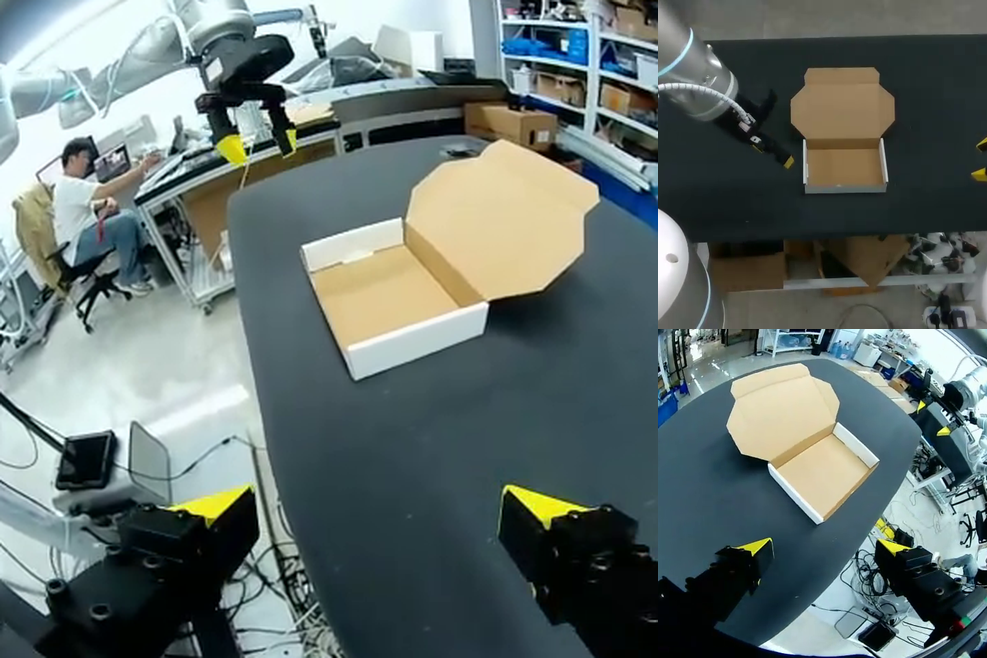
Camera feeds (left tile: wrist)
deeper of the box at (392, 300) and the point at (601, 400): the box at (392, 300)
farther-by the point at (371, 194) vs the point at (640, 339): 350 mm
3D dist the point at (558, 347) to the box at (392, 300): 193 mm
the point at (657, 224) distance from lens: 1414 mm
